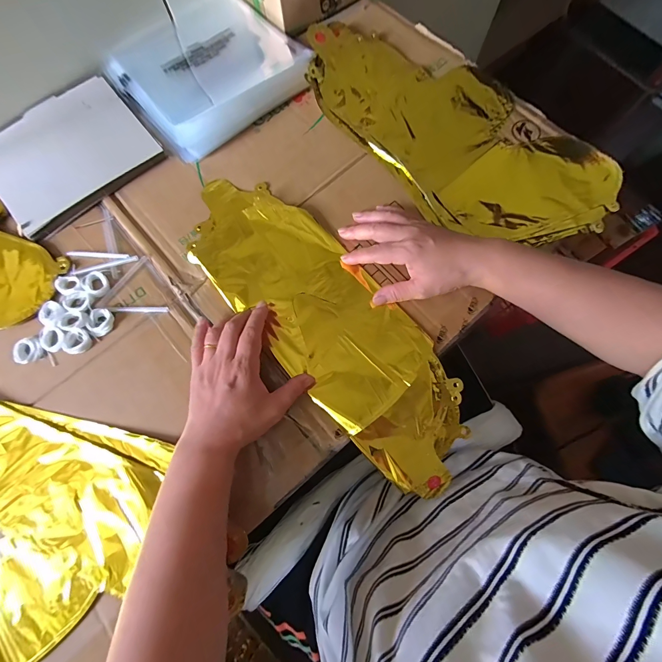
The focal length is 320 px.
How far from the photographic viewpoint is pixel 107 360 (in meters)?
0.362

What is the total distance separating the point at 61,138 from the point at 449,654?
67.5 cm

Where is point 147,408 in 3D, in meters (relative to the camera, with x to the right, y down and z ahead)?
(-0.197, 0.083, 0.342)

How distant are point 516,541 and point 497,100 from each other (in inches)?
20.72

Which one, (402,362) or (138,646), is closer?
(138,646)

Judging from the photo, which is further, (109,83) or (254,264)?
(109,83)

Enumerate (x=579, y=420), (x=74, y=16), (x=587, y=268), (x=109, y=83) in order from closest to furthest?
1. (x=587, y=268)
2. (x=109, y=83)
3. (x=74, y=16)
4. (x=579, y=420)

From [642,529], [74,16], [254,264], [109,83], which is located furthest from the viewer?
[74,16]

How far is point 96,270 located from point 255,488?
0.315 meters

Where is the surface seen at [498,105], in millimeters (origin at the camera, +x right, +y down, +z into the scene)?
(232, -312, 442)

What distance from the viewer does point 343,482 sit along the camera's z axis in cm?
46.6

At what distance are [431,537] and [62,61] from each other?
2.825 ft

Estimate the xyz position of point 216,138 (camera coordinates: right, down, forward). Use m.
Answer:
(-0.155, -0.259, 0.431)

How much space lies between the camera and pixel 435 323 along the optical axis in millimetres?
367

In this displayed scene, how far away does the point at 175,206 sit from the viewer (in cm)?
41.2

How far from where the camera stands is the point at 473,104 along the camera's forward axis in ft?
1.430

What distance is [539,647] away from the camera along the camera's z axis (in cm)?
17.6

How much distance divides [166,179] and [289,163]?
0.164 metres

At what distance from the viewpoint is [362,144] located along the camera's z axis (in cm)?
42.2

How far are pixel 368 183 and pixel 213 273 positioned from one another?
0.226 meters

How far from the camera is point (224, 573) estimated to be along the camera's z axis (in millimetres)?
262

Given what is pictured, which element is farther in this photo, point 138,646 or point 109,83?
point 109,83

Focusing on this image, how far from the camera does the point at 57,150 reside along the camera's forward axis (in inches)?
16.87
